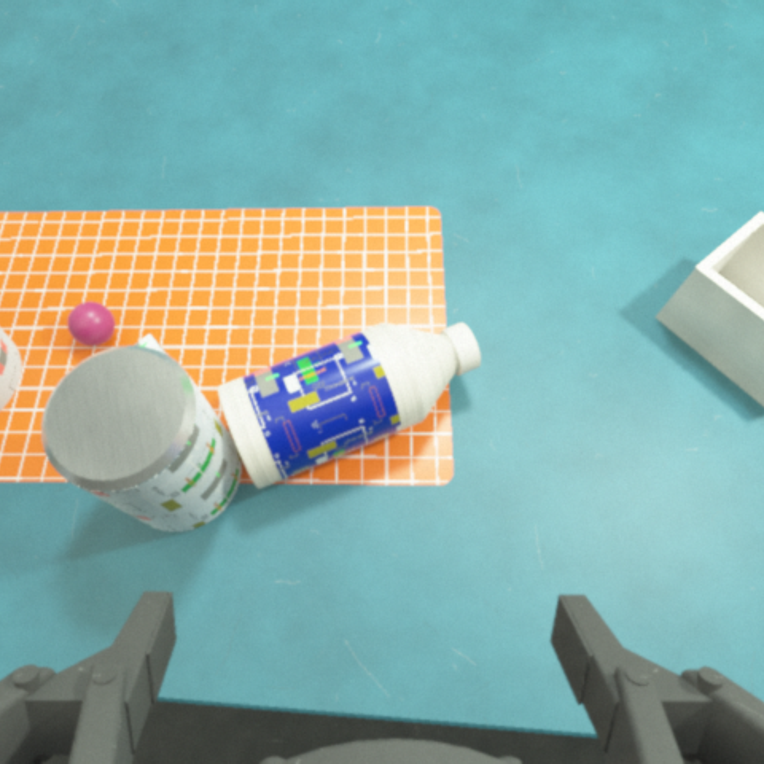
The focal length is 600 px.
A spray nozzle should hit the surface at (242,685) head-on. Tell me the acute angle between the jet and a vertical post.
About 0 deg.
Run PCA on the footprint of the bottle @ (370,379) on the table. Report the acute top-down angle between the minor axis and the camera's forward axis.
About 24 deg.
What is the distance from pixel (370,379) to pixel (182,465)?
About 11.1 cm.
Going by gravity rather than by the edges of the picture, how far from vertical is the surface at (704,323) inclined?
About 0 deg.
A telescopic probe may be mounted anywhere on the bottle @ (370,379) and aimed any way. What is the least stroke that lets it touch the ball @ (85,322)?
About 10.3 cm.
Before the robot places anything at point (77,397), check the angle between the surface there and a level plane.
About 0 deg.
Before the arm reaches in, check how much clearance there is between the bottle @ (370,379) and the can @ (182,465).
About 0.6 cm.
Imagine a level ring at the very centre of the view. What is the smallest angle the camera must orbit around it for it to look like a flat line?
About 66 deg.
